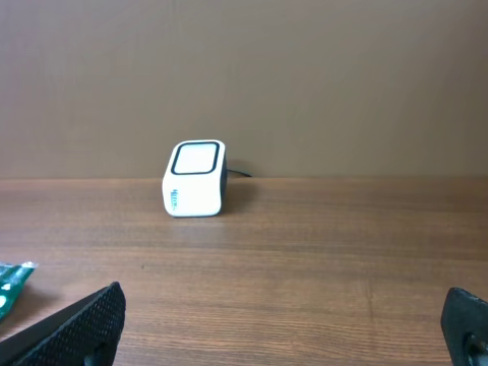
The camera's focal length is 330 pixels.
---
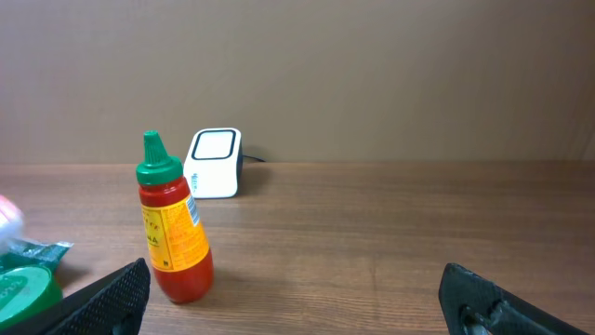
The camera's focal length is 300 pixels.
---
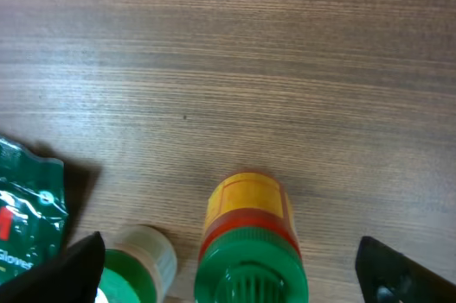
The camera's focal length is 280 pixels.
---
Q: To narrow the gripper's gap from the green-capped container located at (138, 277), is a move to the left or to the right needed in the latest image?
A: left
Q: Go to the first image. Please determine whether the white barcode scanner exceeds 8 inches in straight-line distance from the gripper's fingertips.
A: yep
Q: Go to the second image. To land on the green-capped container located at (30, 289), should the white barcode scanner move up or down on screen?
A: down
